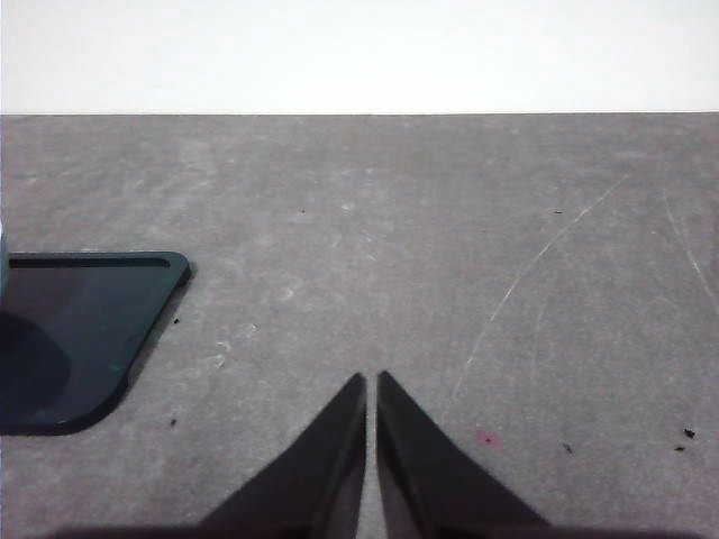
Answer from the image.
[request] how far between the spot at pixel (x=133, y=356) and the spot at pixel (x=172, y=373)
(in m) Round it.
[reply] 0.03
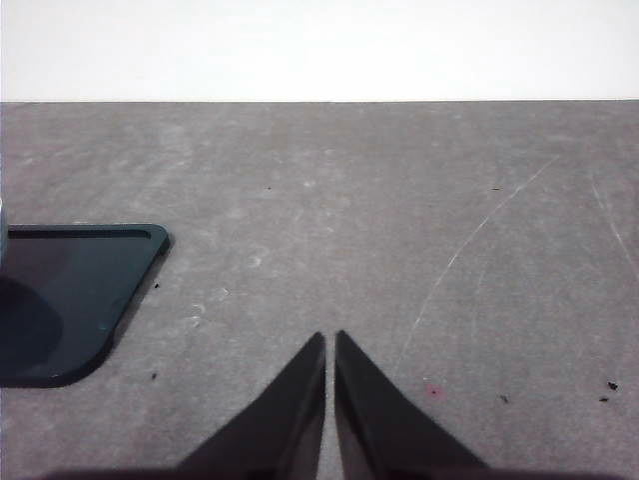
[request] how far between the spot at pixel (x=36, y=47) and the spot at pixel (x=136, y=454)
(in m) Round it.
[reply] 0.67
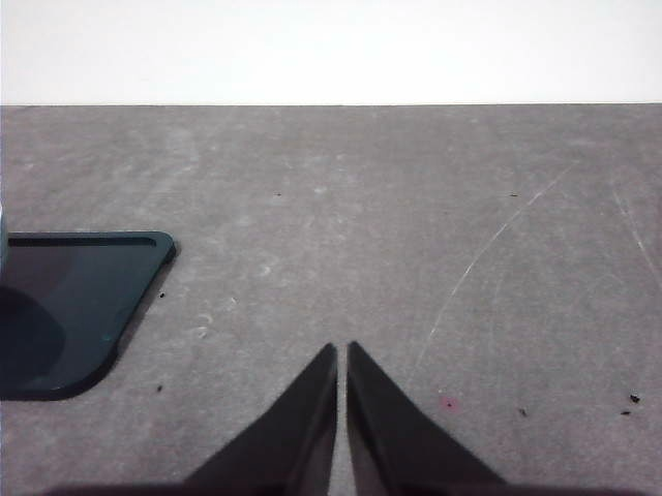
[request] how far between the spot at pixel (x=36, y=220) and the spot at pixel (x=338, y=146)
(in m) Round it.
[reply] 0.32
